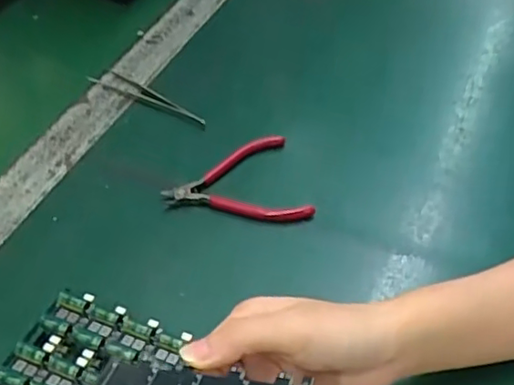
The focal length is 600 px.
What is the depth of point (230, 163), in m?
0.482
